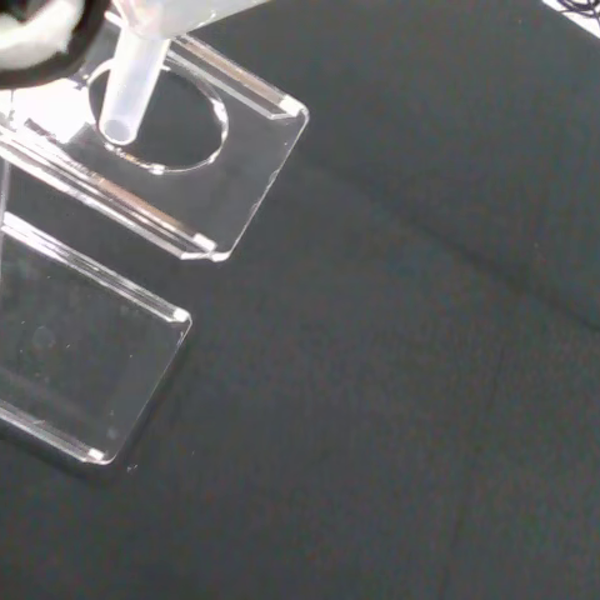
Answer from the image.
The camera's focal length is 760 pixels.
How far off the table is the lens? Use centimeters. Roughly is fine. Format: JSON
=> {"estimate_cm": 38}
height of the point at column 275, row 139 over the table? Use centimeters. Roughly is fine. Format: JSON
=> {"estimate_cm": 19}
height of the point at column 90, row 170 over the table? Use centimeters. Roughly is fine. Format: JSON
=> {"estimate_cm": 19}
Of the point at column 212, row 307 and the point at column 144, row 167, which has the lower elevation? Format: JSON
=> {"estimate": "point at column 212, row 307"}
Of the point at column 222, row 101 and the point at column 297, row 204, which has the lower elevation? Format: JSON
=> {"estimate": "point at column 297, row 204"}
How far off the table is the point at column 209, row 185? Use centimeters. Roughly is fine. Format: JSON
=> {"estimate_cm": 19}
